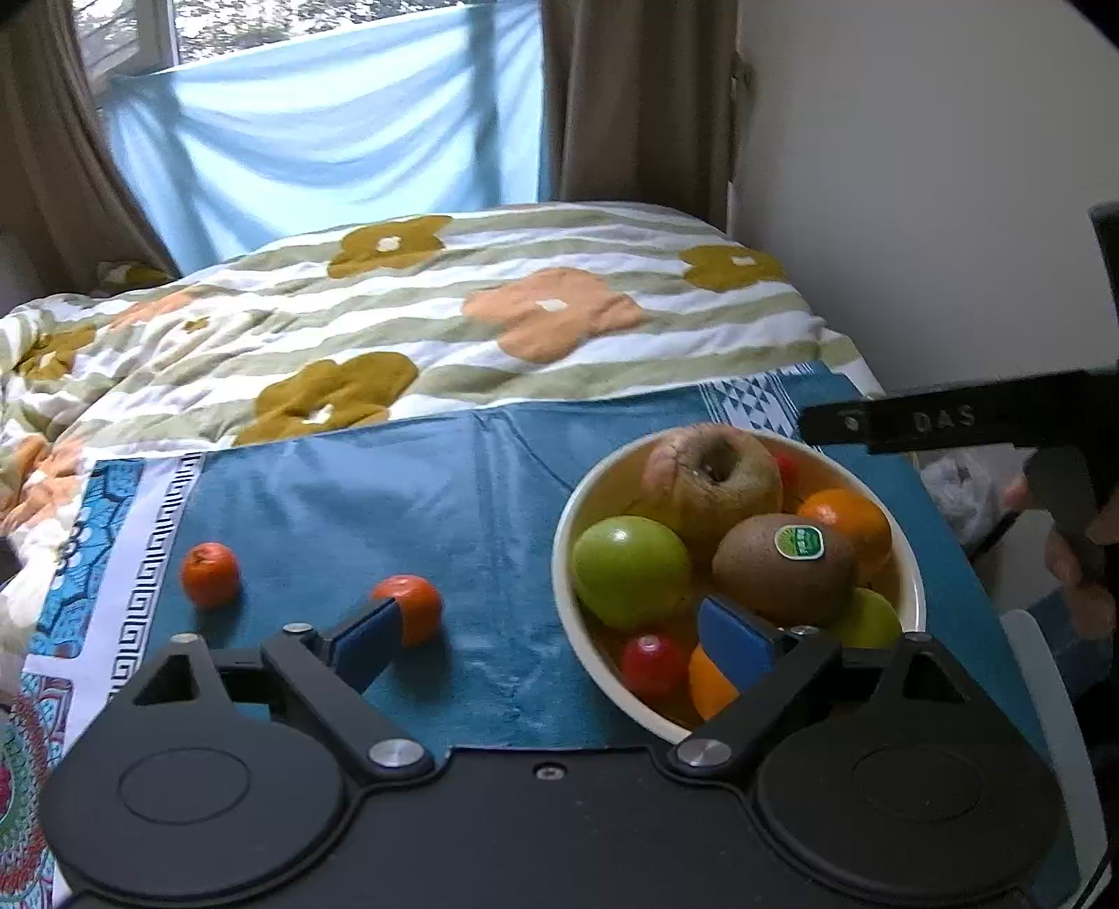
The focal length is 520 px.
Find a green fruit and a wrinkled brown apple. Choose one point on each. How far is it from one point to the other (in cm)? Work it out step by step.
Green fruit: pixel (631, 569), depth ~ 22.5 cm
Wrinkled brown apple: pixel (708, 477), depth ~ 24.4 cm
Gap across the image ~ 5.8 cm
Depth gap = 24.4 - 22.5 = 1.9 cm
Distance = sqrt(gap across the image**2 + depth gap**2) = sqrt(5.8**2 + 1.9**2) = 6.1 cm
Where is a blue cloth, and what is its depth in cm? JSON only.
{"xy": [402, 115], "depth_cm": 115.6}
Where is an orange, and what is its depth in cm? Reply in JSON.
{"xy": [840, 509], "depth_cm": 24.9}
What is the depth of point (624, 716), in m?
0.224
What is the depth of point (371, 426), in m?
0.366
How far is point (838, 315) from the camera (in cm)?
97.6
